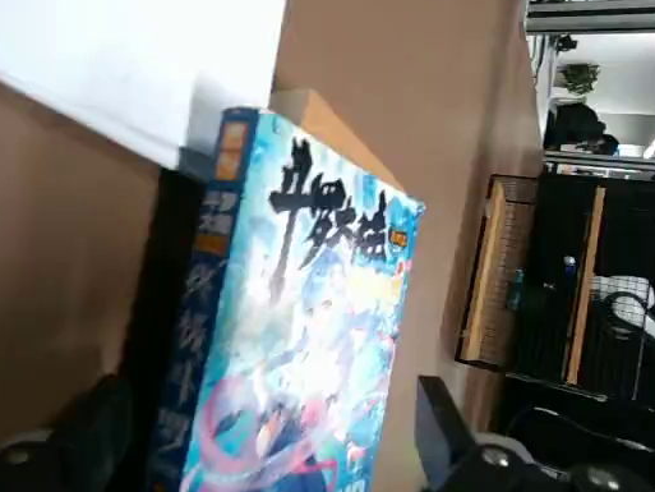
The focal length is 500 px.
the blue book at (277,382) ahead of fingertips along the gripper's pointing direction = 2 cm
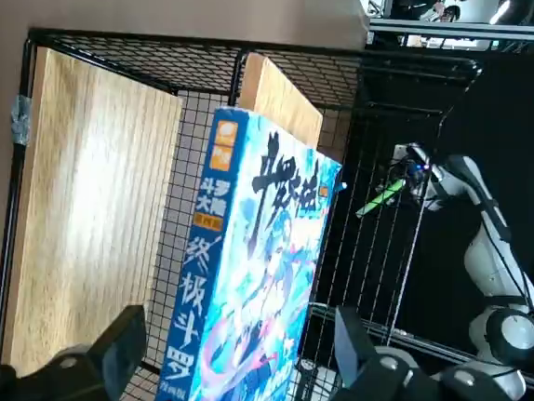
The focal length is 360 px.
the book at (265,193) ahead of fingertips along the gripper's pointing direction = 2 cm
